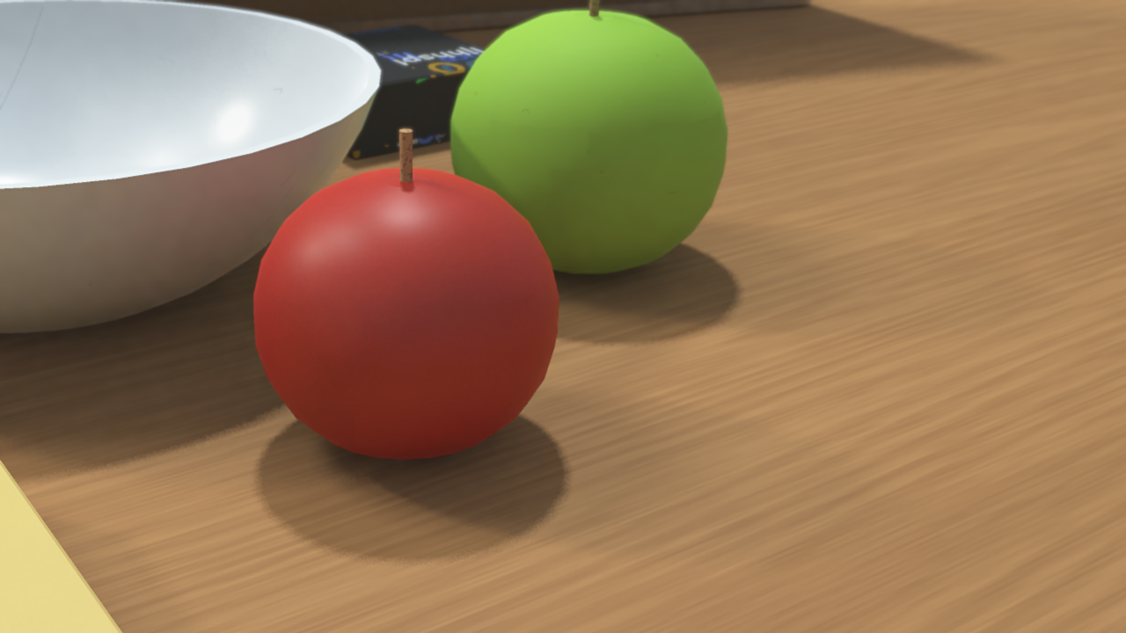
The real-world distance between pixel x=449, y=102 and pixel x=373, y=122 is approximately 3.0 centimeters.
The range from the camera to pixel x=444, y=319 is 27.8 centimeters.
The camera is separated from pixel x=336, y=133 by 34.9 centimeters.
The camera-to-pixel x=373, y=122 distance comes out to 48.6 centimeters.
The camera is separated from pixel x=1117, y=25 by 71.3 centimeters.
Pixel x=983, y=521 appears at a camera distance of 29.5 centimeters.
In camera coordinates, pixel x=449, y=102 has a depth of 50.3 centimeters.
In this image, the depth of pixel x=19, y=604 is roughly 21.1 centimeters.
